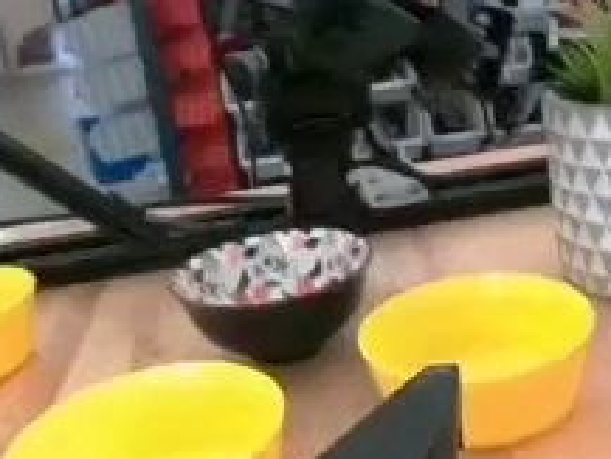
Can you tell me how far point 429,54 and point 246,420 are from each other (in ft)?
0.77

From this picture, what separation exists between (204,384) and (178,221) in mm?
352

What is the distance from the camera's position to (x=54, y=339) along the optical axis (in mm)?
645

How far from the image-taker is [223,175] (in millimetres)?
3051

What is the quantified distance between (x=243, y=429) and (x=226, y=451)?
0.052 feet

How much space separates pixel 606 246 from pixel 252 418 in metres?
0.24

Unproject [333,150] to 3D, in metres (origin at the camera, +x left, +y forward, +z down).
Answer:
(-0.025, 0.715, -0.061)

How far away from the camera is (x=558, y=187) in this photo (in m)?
0.56

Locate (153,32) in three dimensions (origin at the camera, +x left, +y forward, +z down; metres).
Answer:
(0.439, 2.886, -0.594)

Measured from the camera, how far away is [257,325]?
1.683 ft

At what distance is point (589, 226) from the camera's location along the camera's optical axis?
21.12 inches

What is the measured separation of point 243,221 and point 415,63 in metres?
0.26

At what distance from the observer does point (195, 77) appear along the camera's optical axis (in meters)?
2.96

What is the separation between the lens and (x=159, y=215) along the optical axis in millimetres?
823

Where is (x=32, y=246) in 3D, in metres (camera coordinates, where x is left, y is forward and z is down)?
(0.214, 0.788, 0.014)

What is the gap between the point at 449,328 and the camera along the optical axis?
1.614 ft

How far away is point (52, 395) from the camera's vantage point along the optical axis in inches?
22.31
